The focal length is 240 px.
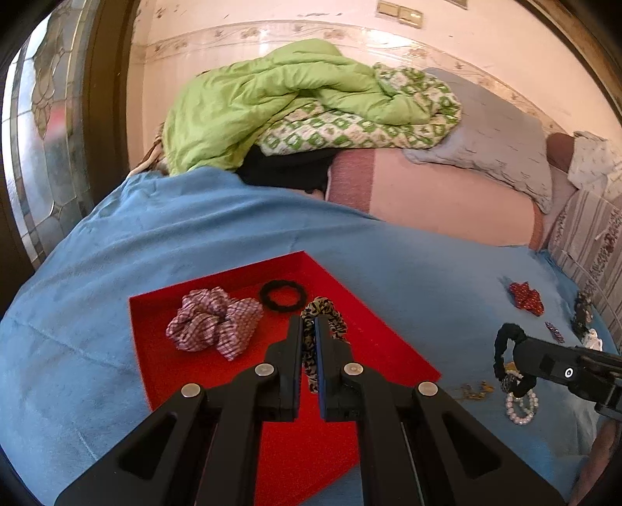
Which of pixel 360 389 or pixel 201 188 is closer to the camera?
pixel 360 389

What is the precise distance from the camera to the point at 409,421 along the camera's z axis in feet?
0.197

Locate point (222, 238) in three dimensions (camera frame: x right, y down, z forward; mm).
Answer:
(-140, -34, 368)

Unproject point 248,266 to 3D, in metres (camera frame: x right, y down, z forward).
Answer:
(-0.074, 0.008, 0.286)

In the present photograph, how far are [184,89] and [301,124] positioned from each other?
402mm

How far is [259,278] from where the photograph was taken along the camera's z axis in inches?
11.95

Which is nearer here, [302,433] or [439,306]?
[302,433]

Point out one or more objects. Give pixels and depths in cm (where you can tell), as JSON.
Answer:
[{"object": "thin black hair tie", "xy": [282, 295]}, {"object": "pearl bracelet", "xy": [519, 407]}, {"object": "red dotted scrunchie", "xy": [527, 298]}, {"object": "leopard-print scrunchie", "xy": [325, 310]}, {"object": "red tray", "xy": [163, 374], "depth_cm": 17.7}, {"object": "checked pink scrunchie", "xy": [212, 327], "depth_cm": 20.7}]

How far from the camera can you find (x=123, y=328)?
0.203 m

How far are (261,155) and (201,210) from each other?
253 millimetres

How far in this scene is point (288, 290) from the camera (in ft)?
1.003

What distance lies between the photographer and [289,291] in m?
0.304

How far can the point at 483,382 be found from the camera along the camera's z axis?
21.3 cm

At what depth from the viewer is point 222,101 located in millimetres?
484

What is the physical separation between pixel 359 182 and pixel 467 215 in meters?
0.332

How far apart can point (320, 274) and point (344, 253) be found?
0.368ft

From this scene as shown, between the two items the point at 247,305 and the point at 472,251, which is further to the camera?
the point at 472,251

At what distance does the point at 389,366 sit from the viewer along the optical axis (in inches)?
9.16
